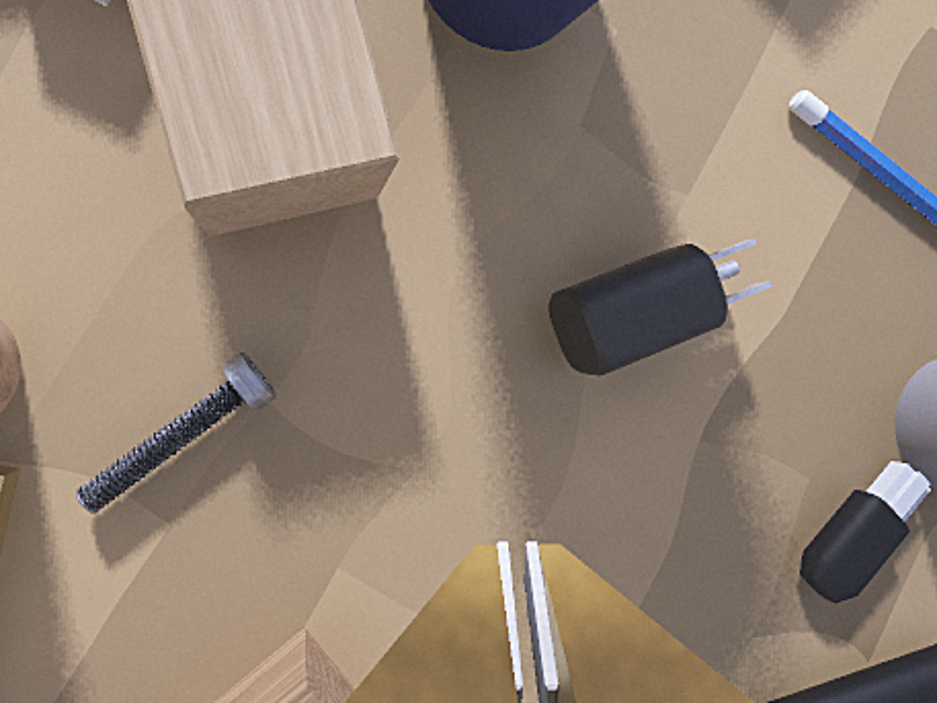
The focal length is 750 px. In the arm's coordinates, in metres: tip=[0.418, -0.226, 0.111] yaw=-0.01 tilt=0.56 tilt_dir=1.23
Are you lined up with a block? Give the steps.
Block: at (265, 91)
Going straight down, the gripper lands at: (416, 461)
Offset right in the picture ~ -0.038 m
Offset up in the picture ~ 0.089 m
Picture right, in the arm's axes = (cos(yaw), sin(yaw)) = (cos(-0.01), sin(-0.01)) = (1.000, -0.010)
Picture up, in the arm's axes = (-sin(yaw), cos(yaw)) = (0.010, 1.000)
Move = offset right * picture right + offset up * picture up = -0.038 * (1.000, -0.010) + 0.089 * (0.010, 1.000) = (-0.037, 0.089) m
Goal = tip + move = (0.418, -0.226) + (-0.037, 0.089) = (0.381, -0.137) m
Length of the move = sqrt((-0.037)**2 + 0.089**2) = 0.096 m
Lined up (within 0.02 m)? 0.096 >= 0.02, so no
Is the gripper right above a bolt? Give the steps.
Bolt: at (179, 433)
Going straight down, the gripper lands at: (416, 461)
Offset right in the picture ~ -0.062 m
Offset up in the picture ~ 0.012 m
Picture right, in the arm's axes = (cos(yaw), sin(yaw)) = (cos(-0.01), sin(-0.01)) = (1.000, -0.010)
Picture up, in the arm's axes = (-sin(yaw), cos(yaw)) = (0.010, 1.000)
Move = offset right * picture right + offset up * picture up = -0.062 * (1.000, -0.010) + 0.012 * (0.010, 1.000) = (-0.062, 0.013) m
Goal = tip + move = (0.418, -0.226) + (-0.062, 0.013) = (0.356, -0.213) m
Length of the move = sqrt((-0.062)**2 + 0.013**2) = 0.063 m
Lined up (within 0.02 m)? 0.063 >= 0.02, so no
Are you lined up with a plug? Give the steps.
Plug: at (644, 306)
Going straight down, the gripper lands at: (416, 461)
Offset right in the picture ~ 0.057 m
Offset up in the picture ~ 0.043 m
Picture right, in the arm's axes = (cos(yaw), sin(yaw)) = (cos(-0.01), sin(-0.01)) = (1.000, -0.010)
Picture up, in the arm's axes = (-sin(yaw), cos(yaw)) = (0.010, 1.000)
Move = offset right * picture right + offset up * picture up = 0.057 * (1.000, -0.010) + 0.043 * (0.010, 1.000) = (0.057, 0.042) m
Goal = tip + move = (0.418, -0.226) + (0.057, 0.042) = (0.475, -0.184) m
Length of the move = sqrt(0.057**2 + 0.042**2) = 0.071 m
Lined up (within 0.02 m)? 0.071 >= 0.02, so no
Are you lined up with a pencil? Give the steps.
Pencil: at (905, 185)
Going straight down, the gripper lands at: (416, 461)
Offset right in the picture ~ 0.157 m
Offset up in the picture ~ 0.081 m
Picture right, in the arm's axes = (cos(yaw), sin(yaw)) = (cos(-0.01), sin(-0.01)) = (1.000, -0.010)
Picture up, in the arm's axes = (-sin(yaw), cos(yaw)) = (0.010, 1.000)
Move = offset right * picture right + offset up * picture up = 0.157 * (1.000, -0.010) + 0.081 * (0.010, 1.000) = (0.158, 0.079) m
Goal = tip + move = (0.418, -0.226) + (0.158, 0.079) = (0.576, -0.147) m
Length of the move = sqrt(0.158**2 + 0.079**2) = 0.177 m
Lined up (within 0.02 m)? 0.177 >= 0.02, so no
